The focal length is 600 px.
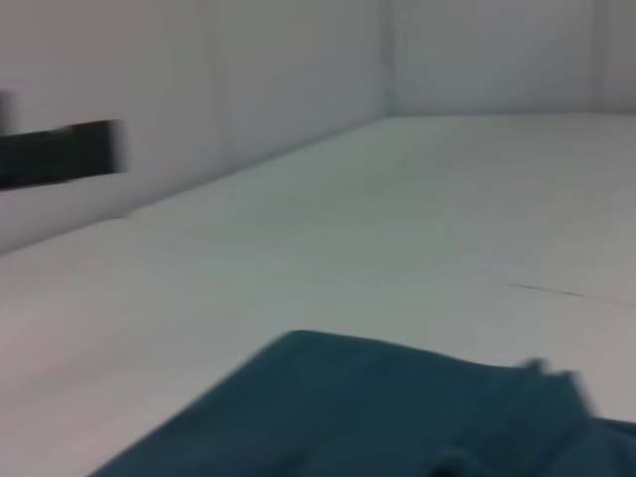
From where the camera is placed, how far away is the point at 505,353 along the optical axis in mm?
351

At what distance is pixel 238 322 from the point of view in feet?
1.466

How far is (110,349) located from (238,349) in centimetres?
10.4

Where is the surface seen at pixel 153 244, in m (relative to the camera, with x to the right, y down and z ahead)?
(-0.187, 0.005, 0.666)

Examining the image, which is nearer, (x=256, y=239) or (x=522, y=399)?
(x=522, y=399)

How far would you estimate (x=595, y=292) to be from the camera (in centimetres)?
40.3

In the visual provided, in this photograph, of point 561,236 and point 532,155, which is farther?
point 532,155

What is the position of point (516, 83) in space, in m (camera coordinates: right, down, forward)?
(0.318, -0.259, 1.003)

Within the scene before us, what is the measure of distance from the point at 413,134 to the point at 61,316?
0.658 m

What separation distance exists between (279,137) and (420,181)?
34.8cm

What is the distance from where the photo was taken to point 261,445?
1.001 ft

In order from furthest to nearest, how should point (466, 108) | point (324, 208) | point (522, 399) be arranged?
point (466, 108) → point (324, 208) → point (522, 399)

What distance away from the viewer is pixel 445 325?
393 mm

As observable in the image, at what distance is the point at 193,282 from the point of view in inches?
21.34

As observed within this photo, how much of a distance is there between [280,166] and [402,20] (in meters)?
0.399

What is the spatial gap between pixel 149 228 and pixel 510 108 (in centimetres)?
63.5

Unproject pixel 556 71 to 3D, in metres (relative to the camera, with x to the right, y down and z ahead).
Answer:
(0.364, -0.266, 0.953)

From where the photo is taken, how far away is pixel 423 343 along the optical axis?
37.5cm

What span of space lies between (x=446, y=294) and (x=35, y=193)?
0.558 m

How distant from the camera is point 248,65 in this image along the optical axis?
36.56 inches

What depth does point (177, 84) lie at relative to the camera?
85.3 cm

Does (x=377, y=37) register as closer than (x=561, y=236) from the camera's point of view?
No

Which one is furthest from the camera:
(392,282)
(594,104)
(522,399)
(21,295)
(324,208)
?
(594,104)
